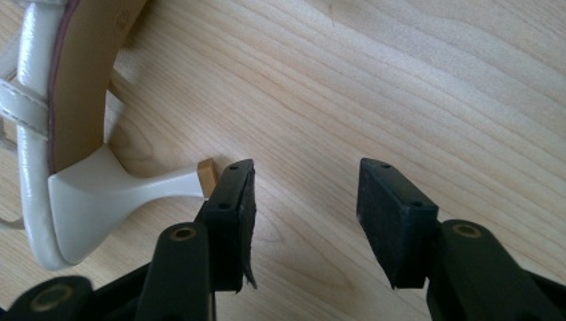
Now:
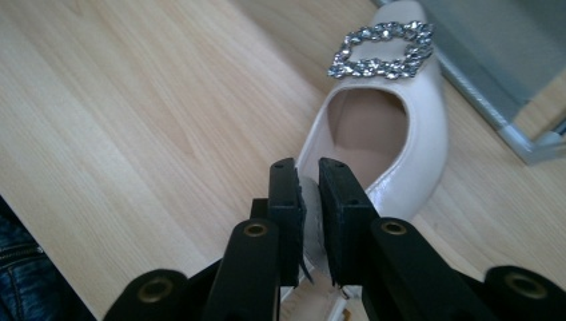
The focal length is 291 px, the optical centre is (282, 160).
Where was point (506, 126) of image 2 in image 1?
out of view
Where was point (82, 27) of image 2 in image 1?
out of view
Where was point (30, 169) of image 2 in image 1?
out of view
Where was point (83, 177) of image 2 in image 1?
out of view
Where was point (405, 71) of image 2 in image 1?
out of view
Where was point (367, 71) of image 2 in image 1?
out of view
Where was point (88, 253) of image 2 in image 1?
out of view
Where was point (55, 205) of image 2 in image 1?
out of view
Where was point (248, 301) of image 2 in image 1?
on the gripper
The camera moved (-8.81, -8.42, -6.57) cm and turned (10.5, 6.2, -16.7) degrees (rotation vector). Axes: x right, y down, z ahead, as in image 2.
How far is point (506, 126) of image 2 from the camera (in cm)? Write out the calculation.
Same point in image 1: out of view, so can't triangulate
Depth: about 21.2 cm
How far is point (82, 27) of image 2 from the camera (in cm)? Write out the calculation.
Same point in image 1: out of view, so can't triangulate
Depth: about 22.2 cm
